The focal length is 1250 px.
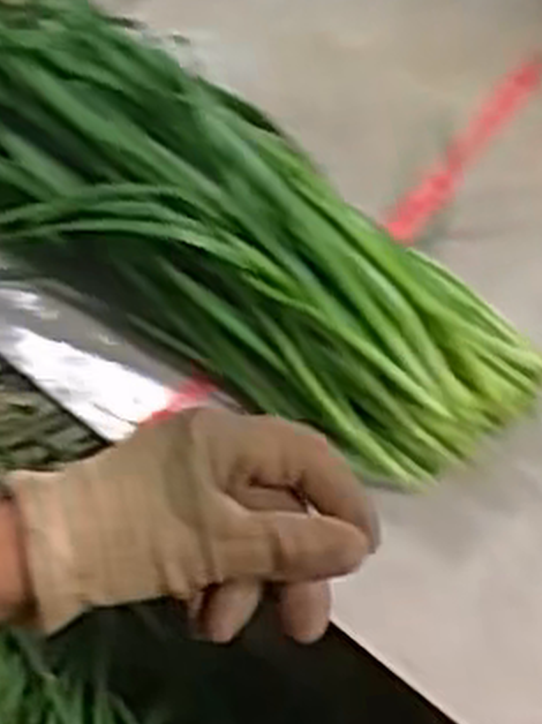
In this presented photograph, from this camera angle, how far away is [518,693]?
52.2 cm

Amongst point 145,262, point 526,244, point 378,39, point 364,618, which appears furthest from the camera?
point 378,39

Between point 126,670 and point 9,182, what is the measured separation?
305mm

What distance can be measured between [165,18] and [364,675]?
1.454ft

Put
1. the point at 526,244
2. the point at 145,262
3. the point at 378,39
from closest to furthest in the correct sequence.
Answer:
the point at 145,262 → the point at 526,244 → the point at 378,39

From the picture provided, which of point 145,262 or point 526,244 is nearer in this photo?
point 145,262

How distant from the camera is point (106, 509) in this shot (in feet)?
1.343

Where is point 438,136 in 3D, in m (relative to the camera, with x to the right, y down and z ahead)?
(0.097, -0.128, 0.746)

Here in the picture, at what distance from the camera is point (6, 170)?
0.699 m

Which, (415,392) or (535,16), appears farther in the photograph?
(535,16)

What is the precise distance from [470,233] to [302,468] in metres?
0.289

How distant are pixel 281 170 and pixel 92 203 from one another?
0.094 meters

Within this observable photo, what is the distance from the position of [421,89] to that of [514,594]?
0.339 m

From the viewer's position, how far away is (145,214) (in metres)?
0.623

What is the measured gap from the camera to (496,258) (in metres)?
0.693

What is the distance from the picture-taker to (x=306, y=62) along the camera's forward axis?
792mm

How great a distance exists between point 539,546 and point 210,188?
235 millimetres

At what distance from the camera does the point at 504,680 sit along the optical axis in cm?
52.8

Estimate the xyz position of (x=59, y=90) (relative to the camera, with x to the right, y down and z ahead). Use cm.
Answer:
(-11.2, -14.2, 69.9)

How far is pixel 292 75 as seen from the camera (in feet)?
2.605

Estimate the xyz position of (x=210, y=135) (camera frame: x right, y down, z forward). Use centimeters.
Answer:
(-2.9, -10.9, 63.7)

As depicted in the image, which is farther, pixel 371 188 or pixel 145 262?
pixel 371 188

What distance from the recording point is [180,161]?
642mm
